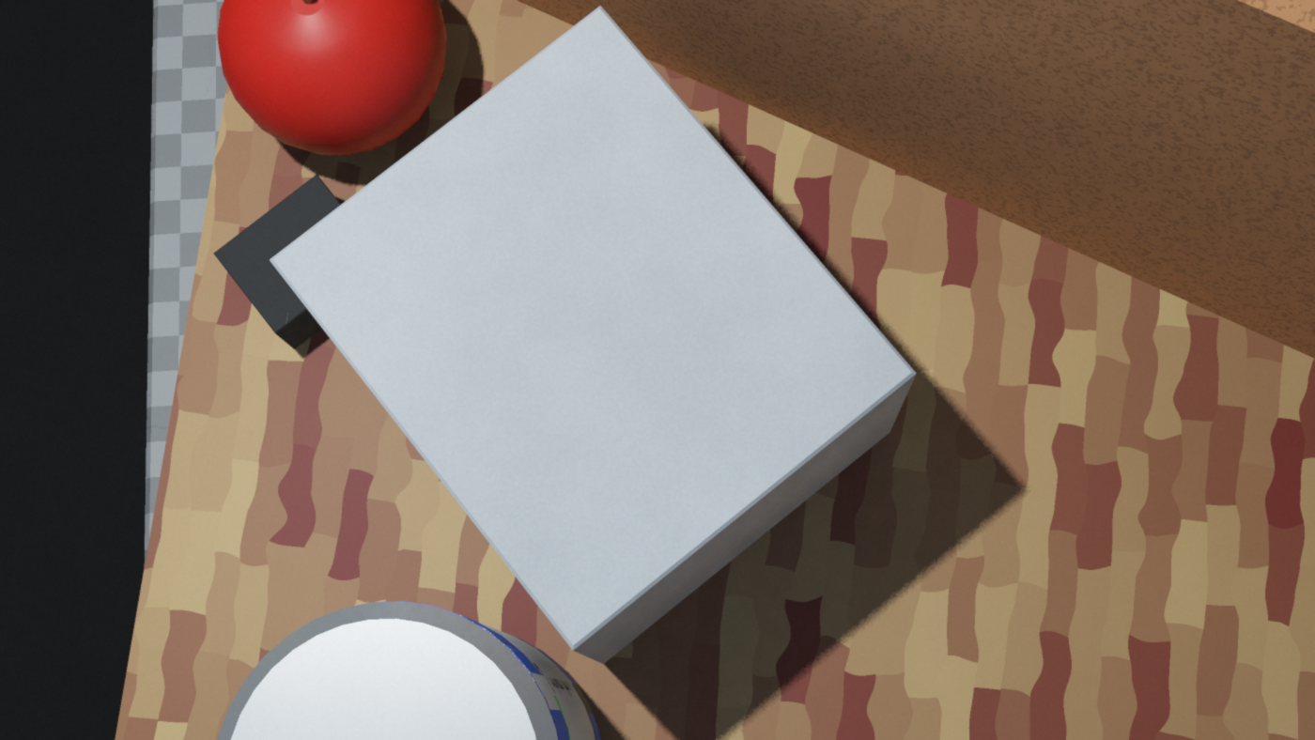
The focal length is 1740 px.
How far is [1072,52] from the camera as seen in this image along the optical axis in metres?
0.37

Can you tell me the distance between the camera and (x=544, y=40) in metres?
0.51

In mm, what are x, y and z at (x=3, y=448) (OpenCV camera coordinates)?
(-458, 55, 1221)

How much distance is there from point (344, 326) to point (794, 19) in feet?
0.43

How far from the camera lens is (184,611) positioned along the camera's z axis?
18.89 inches

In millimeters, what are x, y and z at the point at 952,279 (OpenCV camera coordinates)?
(83, -25, 487)

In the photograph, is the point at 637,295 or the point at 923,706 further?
the point at 923,706

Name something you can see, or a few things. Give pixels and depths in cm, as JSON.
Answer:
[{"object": "box", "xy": [598, 335], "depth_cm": 40.5}]

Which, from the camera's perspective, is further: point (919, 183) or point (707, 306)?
point (919, 183)

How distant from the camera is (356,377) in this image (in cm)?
49.1

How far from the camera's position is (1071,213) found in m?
0.46

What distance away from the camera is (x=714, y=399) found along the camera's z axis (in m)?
0.40

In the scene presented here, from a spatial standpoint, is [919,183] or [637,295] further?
[919,183]

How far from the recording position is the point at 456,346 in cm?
40.6

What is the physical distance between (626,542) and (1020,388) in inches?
5.55

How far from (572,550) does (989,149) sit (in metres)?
0.15

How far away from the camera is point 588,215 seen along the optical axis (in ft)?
1.35

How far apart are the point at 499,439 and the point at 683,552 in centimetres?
5.0
